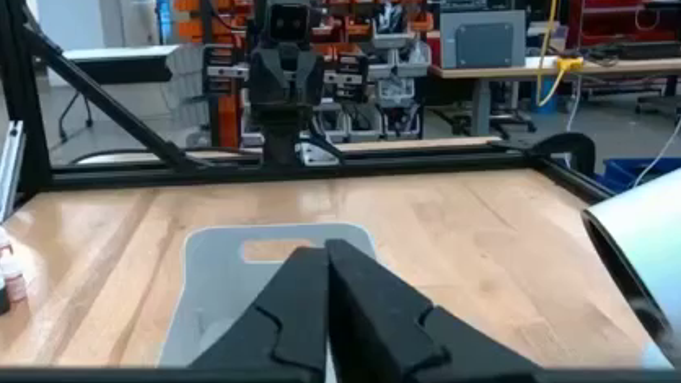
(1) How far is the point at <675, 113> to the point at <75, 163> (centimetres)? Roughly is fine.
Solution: 410
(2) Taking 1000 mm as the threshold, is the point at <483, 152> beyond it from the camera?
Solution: No
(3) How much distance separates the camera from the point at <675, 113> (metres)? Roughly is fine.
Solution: 3.87
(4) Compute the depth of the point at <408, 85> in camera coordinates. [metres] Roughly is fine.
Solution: 2.27
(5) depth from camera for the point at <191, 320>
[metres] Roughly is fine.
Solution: 0.38
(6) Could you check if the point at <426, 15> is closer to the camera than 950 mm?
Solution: No
